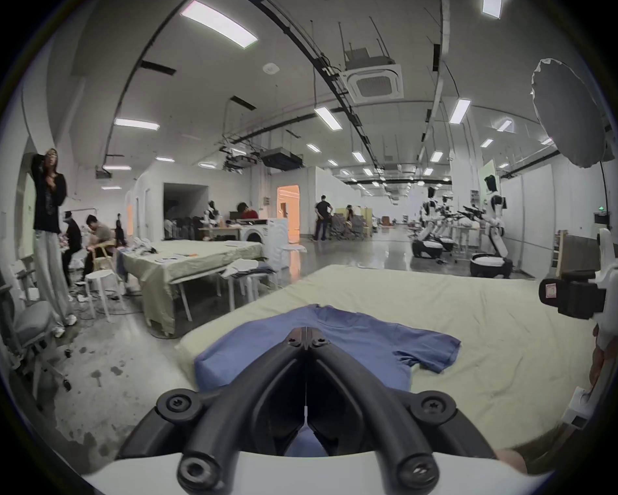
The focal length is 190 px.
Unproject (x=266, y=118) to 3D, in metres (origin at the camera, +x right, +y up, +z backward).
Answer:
(-1.709, 5.289, -6.268)

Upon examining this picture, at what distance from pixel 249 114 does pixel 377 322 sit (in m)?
8.09

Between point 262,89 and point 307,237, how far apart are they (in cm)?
610.6

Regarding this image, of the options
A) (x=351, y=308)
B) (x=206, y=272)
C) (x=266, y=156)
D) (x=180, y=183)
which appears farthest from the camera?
(x=266, y=156)

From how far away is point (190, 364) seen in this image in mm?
361

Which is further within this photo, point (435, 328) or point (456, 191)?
point (456, 191)

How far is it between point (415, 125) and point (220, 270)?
885.7 cm

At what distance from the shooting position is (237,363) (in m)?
0.36

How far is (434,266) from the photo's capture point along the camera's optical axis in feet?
10.01

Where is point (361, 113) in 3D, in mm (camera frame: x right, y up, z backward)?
(2089, 5345, -5968)

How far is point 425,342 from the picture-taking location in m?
0.40

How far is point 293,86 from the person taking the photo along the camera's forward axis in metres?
4.49

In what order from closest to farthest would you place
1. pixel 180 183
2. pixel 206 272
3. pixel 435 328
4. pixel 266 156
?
1. pixel 435 328
2. pixel 206 272
3. pixel 180 183
4. pixel 266 156

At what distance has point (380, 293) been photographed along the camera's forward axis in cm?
81.1

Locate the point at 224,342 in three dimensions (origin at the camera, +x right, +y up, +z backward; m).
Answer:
(-0.226, -0.254, -0.419)

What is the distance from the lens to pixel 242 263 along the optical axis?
133.5cm

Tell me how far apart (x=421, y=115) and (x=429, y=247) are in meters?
5.88

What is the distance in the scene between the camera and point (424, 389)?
0.26 meters

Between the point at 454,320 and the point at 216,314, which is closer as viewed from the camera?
the point at 454,320

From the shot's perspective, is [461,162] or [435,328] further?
[461,162]

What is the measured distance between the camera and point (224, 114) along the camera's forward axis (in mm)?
5521

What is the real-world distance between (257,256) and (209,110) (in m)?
6.83

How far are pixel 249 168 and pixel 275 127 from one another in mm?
3550
